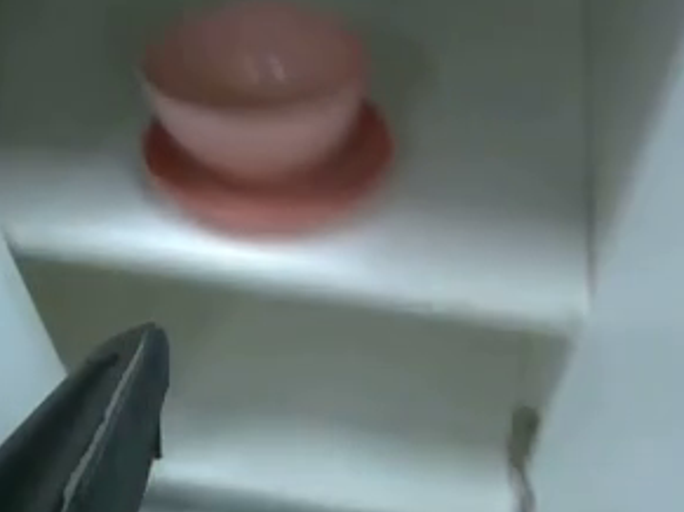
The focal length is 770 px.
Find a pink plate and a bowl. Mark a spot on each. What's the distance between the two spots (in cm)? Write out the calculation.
Pink plate: at (280, 210), depth ≈ 50.4 cm
Bowl: at (255, 71), depth ≈ 54.9 cm
Offset across the image ≈ 11.3 cm
Depth offset = 54.9 - 50.4 = 4.5 cm
Distance = √(offset across the image² + depth offset²) = √(11.3² + 4.5²) = 12.2 cm
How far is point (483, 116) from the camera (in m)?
0.599
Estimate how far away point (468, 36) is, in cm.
66.8
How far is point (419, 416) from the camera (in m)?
0.767
